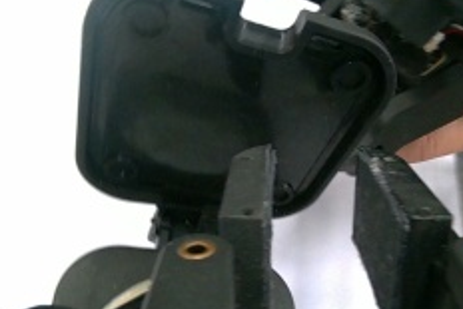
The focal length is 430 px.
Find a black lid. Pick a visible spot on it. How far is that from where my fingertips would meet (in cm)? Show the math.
Where the fingertips would meet: pixel (310, 185), depth ≈ 11.2 cm
Black lid: pixel (208, 84), depth ≈ 10.6 cm
Ahead = object depth - fingertip depth = 10.6 - 11.2 = -0.6 cm
Right of the fingertips ≈ -2.5 cm
Down from the fingertips ≈ -2.5 cm
Total distance = sqrt(ahead^2 + right^2 + down^2) = sqrt((-0.6)^2 + (-2.5)^2 + (-2.5)^2) = 3.6 cm
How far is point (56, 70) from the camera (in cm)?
25.4
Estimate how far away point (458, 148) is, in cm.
18.8
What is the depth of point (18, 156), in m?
0.221
